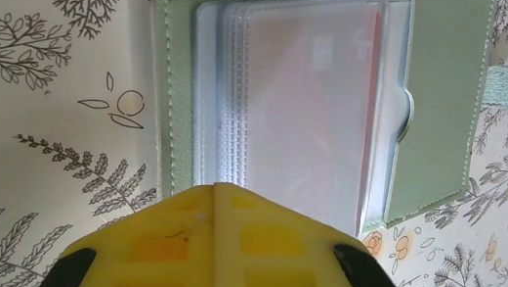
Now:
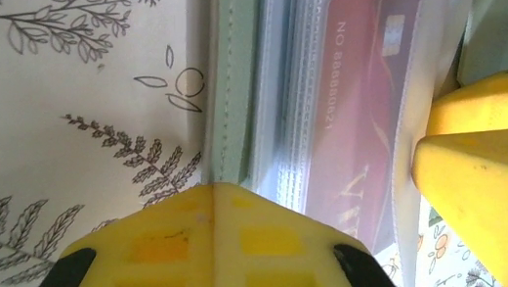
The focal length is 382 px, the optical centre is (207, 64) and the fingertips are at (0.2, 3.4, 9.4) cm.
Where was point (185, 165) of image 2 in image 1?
[131, 175]
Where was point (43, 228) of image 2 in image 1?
[1, 234]
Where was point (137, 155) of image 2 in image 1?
[85, 168]
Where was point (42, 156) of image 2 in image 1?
out of view
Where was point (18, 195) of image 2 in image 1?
out of view
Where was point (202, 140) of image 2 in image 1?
[146, 153]
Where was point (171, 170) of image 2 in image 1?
[118, 181]
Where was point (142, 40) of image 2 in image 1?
[83, 69]
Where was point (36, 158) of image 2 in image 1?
out of view
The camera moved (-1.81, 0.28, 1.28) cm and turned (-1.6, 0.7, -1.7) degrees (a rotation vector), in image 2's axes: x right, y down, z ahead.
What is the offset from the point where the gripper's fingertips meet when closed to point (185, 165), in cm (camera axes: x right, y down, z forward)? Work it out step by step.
In image 1: (131, 175)
Lens distortion: small
Corrected for the turn = (131, 175) rotated by (1.6, -0.7, 1.7) degrees = (124, 161)
Disparity in x = 124 - 185 = -61 px
Pixels from centre = 124 - 207 = -83 px
Depth = (focal length × move right - pixels from centre × move ahead) / disparity = (382 × (-1.81) - (-83) × 1.28) / (-61) = (-691.42 - (-106.24)) / (-61) = -585.18 / (-61) = 9.6 cm
Right of the camera = (x - centre x) × depth / focal length = (185 - 207) × 9.6 / 382 = -0.6 cm
Down from the camera = (y - centre y) × depth / focal length = (165 - 64) × 9.6 / 382 = 2.5 cm
Offset = (right, down, depth) - fingertips = (-0.6, 2.5, 9.6) - (0.2, 3.4, 9.4) = (-0.8, -0.9, 0.2) cm
Between the fingers? maybe
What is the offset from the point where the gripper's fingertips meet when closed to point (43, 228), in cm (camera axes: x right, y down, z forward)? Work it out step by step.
In image 1: (1, 234)
Lens distortion: small
Corrected for the turn = (1, 234) rotated by (1.6, -0.7, 1.7) degrees = (-7, 216)
Disparity in x = -7 - 43 = -50 px
Pixels from centre = -7 - 207 = -214 px
Depth = (focal length × move right - pixels from centre × move ahead) / disparity = (382 × (-1.81) - (-214) × 1.28) / (-50) = (-691.42 - (-273.92)) / (-50) = -417.5 / (-50) = 8.3 cm
Right of the camera = (x - centre x) × depth / focal length = (43 - 207) × 8.3 / 382 = -3.6 cm
Down from the camera = (y - centre y) × depth / focal length = (228 - 64) × 8.3 / 382 = 3.6 cm
Offset = (right, down, depth) - fingertips = (-3.6, 3.6, 8.3) - (0.2, 3.4, 9.4) = (-3.8, 0.2, -1.1) cm
Between the fingers? maybe
